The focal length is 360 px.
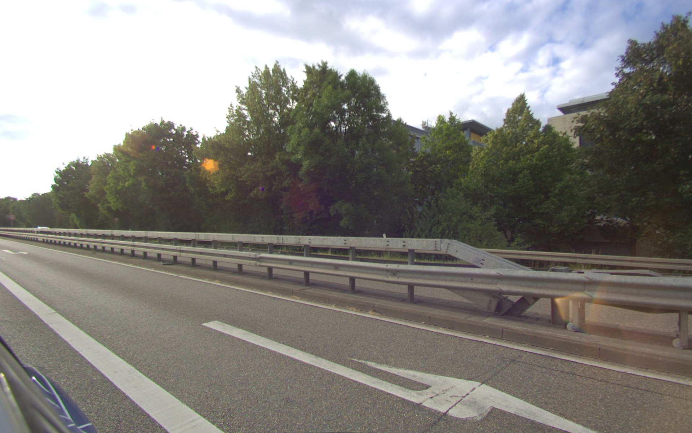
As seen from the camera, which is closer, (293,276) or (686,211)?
(293,276)

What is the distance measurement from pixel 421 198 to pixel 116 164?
43239 mm

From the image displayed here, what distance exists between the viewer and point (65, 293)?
7779 mm

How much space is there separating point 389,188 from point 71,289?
20.5 metres

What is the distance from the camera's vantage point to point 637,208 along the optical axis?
43.8ft

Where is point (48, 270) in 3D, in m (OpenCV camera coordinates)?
(-9.54, 1.75, 11.76)

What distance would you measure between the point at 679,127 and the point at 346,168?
561 inches

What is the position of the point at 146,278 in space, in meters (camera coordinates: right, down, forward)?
(-5.31, 1.67, 9.86)

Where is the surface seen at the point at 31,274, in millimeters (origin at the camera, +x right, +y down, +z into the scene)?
(-9446, 1745, 11003)

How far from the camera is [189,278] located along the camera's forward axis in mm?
9605

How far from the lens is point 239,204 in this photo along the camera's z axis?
30627 millimetres

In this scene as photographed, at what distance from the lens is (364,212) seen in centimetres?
2144

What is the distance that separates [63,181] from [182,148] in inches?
1352

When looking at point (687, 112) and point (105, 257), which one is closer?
point (687, 112)

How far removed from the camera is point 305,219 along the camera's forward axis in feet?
80.8

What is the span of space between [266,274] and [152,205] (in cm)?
3441

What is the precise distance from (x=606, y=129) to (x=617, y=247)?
71.8 ft

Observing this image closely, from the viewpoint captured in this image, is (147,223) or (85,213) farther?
(85,213)

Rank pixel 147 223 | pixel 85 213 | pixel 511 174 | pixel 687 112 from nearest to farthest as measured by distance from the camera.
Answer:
pixel 687 112 < pixel 511 174 < pixel 147 223 < pixel 85 213

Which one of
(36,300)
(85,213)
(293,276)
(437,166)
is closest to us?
(36,300)

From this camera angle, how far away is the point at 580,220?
22.1m

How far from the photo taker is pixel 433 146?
100ft

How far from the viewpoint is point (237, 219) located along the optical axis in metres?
32.2
